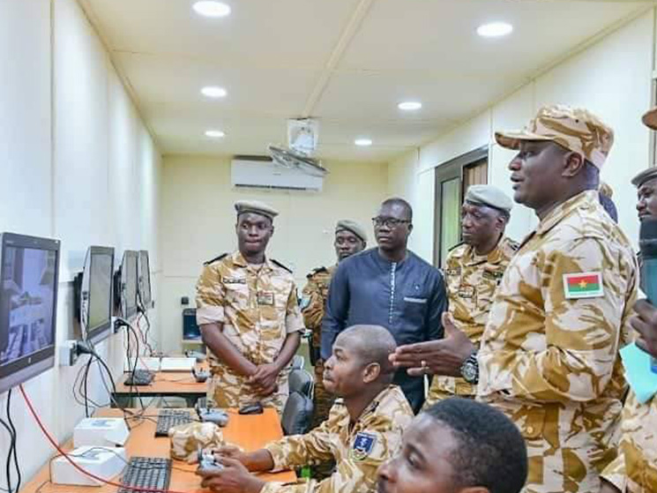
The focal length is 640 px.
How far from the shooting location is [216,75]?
4.16 metres

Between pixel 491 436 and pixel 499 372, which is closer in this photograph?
pixel 491 436

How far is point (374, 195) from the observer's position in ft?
27.2

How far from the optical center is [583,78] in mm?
3421

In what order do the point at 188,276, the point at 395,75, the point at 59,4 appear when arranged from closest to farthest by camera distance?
1. the point at 59,4
2. the point at 395,75
3. the point at 188,276

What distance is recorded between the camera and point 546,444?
4.95 ft

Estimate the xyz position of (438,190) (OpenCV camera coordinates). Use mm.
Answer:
(1053, -538, 6074)

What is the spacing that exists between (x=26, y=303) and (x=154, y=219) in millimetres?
5168

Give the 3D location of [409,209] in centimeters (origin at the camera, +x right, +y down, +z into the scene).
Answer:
(42, -19, 331)

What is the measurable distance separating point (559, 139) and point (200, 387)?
2.58 meters

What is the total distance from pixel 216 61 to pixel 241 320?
1597mm

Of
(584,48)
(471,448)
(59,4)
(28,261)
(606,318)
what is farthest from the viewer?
(584,48)

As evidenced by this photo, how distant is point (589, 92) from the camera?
3.36 meters

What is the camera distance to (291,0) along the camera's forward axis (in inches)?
112

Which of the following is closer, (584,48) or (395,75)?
(584,48)

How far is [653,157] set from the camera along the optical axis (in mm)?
2793

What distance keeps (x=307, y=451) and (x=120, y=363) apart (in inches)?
95.2

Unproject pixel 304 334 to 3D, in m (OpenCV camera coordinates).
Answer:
(-0.18, 0.68, 4.95)

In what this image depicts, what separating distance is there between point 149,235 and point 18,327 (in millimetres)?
4676

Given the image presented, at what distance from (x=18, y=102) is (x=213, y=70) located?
2.18 metres

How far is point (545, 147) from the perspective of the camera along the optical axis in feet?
5.49

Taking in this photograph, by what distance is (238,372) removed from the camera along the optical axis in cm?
321
